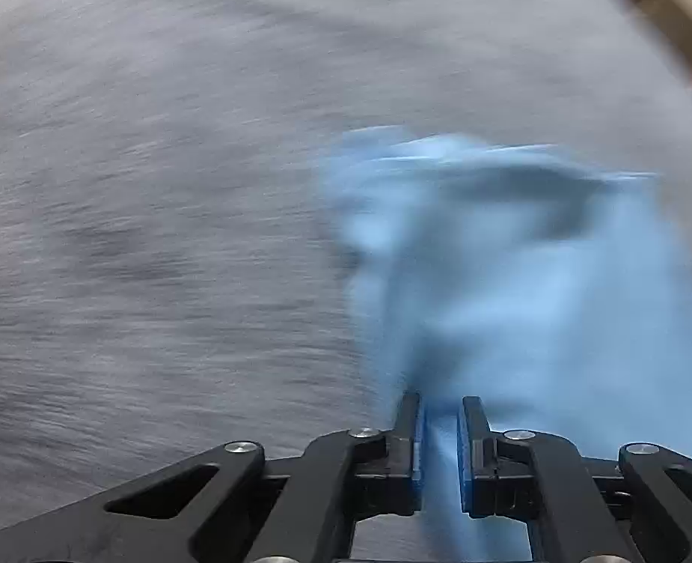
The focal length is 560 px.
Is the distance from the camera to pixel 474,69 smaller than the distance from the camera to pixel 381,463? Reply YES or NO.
NO
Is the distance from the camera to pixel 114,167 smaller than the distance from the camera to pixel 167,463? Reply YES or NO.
NO
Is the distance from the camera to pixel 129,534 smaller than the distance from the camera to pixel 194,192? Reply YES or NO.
YES
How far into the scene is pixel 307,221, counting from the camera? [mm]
204 mm
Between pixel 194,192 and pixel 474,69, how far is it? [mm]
229 mm
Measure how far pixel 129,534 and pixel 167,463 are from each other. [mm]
67 mm
